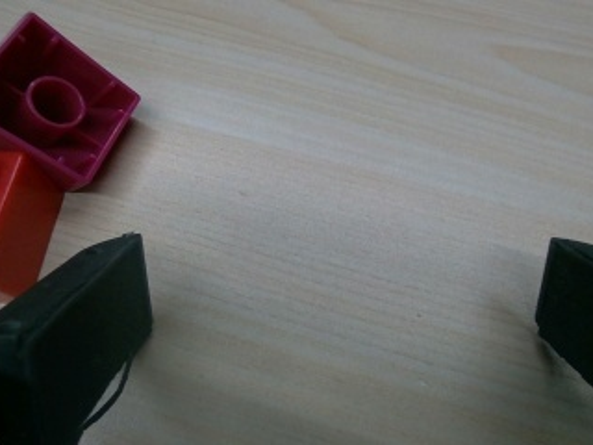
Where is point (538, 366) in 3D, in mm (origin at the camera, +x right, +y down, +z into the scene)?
(58, 34, 94)

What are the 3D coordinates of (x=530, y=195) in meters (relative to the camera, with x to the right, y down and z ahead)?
(0.068, -0.008, 0.115)

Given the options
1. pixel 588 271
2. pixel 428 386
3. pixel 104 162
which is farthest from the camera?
pixel 104 162

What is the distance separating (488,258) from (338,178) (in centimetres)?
4.6

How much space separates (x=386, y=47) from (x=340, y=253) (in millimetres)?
82

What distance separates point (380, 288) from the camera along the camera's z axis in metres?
0.10

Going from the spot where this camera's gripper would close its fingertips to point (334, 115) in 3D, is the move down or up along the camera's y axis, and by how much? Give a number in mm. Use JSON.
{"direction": "up", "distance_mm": 40}

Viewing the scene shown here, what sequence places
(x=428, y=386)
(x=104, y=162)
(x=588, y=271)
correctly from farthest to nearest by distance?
1. (x=104, y=162)
2. (x=428, y=386)
3. (x=588, y=271)

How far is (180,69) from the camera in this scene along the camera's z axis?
0.14 metres

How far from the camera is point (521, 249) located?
0.11 m

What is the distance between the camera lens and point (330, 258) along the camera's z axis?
106mm

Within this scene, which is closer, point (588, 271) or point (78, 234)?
point (588, 271)

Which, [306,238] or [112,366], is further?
[306,238]

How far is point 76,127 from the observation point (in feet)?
0.36

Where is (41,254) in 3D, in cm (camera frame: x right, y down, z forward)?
(-6.5, 0.8, 10.4)

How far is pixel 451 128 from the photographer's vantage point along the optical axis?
0.13 metres

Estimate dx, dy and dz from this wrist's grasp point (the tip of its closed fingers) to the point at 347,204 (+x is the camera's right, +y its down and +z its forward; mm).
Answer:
(3, -11, 2)

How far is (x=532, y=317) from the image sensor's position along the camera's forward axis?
9.9cm

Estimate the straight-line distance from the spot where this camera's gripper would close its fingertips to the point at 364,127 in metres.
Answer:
0.04

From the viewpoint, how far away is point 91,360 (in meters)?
0.07

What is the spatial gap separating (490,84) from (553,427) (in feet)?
0.34

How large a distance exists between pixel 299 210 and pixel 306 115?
34mm

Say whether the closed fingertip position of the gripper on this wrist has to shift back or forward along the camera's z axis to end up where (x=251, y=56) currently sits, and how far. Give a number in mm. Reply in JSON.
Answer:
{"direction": "forward", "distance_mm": 28}

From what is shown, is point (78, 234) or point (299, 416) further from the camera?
point (78, 234)

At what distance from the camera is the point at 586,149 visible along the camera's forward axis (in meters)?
0.12
